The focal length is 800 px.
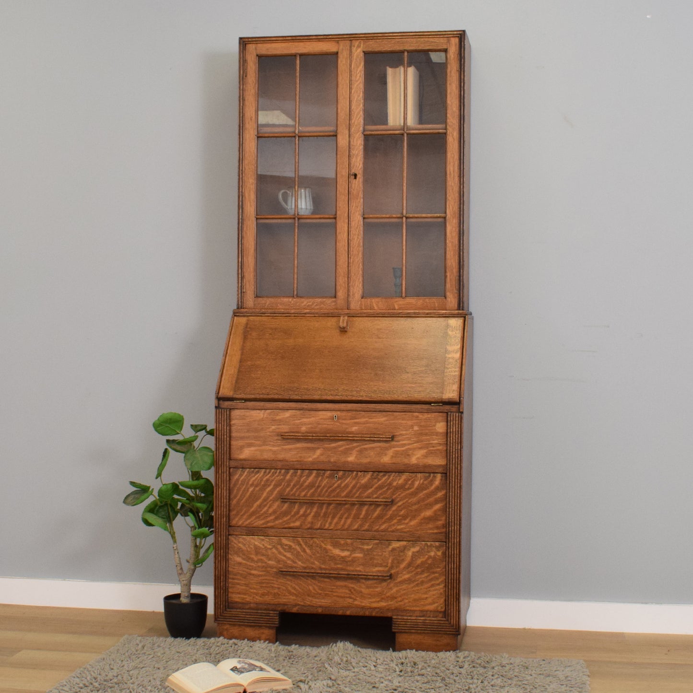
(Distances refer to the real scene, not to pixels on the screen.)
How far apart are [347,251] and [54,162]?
3.64 ft

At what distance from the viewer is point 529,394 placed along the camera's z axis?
250 centimetres

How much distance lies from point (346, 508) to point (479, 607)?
2.11ft

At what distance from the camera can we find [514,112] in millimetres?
2502

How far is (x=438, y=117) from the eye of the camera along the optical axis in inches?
91.0

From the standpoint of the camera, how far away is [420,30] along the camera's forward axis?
253cm

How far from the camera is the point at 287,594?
2.21 metres

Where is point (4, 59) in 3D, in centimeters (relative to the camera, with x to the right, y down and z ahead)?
(-117, -98, 272)

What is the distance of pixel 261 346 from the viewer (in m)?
2.30

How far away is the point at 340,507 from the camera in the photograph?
7.18 feet

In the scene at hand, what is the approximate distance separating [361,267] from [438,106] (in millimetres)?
516

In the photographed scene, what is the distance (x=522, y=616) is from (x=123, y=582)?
130 cm

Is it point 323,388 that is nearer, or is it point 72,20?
point 323,388

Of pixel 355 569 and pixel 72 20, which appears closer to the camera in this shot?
pixel 355 569

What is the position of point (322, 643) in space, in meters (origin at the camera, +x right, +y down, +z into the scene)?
(-0.07, 0.85, 2.28)

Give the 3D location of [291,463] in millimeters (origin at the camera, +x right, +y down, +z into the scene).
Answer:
(-152, 326, 2213)

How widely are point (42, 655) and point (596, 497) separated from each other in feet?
5.52

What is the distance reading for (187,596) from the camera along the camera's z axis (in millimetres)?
2338

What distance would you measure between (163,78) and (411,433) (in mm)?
1454

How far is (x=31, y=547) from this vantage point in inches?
107
